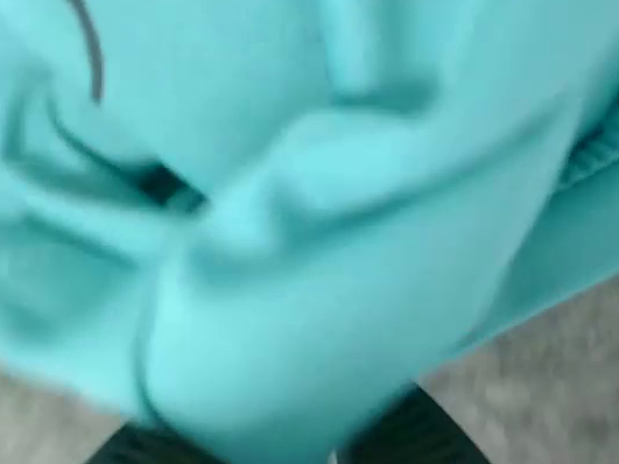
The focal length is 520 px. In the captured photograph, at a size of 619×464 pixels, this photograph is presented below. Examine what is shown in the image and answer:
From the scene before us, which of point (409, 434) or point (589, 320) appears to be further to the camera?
point (589, 320)

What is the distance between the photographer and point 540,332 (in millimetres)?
139

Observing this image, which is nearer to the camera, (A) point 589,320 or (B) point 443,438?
(B) point 443,438

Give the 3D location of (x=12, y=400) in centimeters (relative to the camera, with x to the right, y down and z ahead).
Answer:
(-8.1, 4.6, 14.8)

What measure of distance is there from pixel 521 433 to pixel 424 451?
7.8 cm

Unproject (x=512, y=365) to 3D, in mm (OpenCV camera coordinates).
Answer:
(56, 37, 141)

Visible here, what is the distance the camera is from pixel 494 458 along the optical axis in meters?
0.150

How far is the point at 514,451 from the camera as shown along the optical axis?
0.150 metres

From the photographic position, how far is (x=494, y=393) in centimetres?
14.4

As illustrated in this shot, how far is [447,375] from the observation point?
0.470 feet

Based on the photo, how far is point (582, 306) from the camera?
136mm

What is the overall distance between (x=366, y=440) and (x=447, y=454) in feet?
0.047

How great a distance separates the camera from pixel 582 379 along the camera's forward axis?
14.2 cm

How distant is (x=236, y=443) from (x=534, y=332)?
87mm

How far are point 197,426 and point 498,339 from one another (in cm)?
8.4

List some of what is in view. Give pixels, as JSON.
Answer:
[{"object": "teal cloth", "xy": [303, 201]}]

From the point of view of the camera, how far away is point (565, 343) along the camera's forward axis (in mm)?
138
